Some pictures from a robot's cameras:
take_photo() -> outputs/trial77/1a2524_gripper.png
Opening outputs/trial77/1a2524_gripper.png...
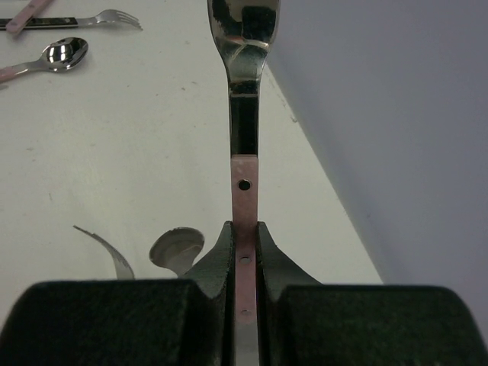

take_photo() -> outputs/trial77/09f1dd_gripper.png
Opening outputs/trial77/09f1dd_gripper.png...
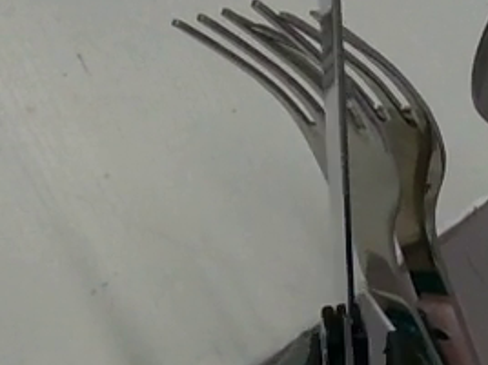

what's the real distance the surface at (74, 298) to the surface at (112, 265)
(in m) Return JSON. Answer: {"value_m": 0.018}
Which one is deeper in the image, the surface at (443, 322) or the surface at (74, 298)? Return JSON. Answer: {"value": "surface at (74, 298)"}
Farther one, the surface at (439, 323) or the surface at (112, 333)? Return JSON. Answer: {"value": "surface at (112, 333)"}
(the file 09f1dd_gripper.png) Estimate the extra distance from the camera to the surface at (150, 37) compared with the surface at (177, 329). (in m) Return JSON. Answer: {"value_m": 0.054}
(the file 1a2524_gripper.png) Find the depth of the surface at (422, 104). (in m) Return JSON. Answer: {"value_m": 0.436}
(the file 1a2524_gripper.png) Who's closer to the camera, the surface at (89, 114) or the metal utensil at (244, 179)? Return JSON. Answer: {"value": "metal utensil at (244, 179)"}
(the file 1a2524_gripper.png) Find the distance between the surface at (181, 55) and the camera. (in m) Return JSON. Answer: {"value_m": 0.508}
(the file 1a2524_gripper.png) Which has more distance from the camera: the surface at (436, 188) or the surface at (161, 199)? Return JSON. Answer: {"value": "surface at (436, 188)"}
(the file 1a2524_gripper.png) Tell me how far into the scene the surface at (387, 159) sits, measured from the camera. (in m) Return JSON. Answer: {"value_m": 0.500}
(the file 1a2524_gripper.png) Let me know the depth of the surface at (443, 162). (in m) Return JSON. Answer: {"value_m": 0.432}
